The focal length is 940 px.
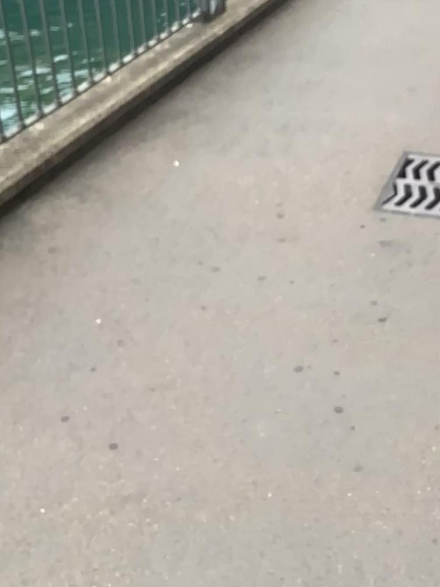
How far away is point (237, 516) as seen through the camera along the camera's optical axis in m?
2.10

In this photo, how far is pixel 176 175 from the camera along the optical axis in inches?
146

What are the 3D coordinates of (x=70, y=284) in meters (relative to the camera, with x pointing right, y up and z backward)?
(-0.46, 0.03, -3.00)

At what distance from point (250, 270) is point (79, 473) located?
99 centimetres

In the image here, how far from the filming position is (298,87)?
4.49m

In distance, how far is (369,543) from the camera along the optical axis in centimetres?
201

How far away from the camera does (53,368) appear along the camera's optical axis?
2618mm

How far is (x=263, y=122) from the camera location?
13.6 feet

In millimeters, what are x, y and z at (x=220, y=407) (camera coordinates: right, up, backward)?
(2, -283, -2435)

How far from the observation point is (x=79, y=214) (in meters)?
3.43

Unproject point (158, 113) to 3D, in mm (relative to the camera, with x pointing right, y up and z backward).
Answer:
(-285, 825, -4304)

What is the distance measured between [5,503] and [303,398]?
75cm

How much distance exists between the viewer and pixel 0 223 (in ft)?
11.2

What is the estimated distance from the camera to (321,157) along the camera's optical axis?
3777mm
